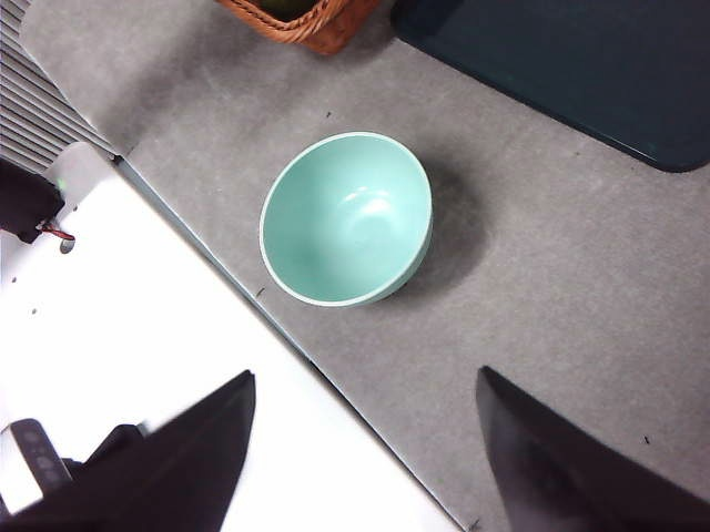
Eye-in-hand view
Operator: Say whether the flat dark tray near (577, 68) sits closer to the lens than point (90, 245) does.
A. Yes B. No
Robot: A
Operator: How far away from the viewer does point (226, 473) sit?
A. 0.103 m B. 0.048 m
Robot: A
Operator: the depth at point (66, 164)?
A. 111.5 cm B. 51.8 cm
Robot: B
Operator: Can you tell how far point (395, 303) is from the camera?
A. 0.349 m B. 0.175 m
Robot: A
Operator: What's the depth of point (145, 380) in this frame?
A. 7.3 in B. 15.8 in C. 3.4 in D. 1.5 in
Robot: B
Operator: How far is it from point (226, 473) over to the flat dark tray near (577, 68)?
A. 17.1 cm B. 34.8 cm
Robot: B
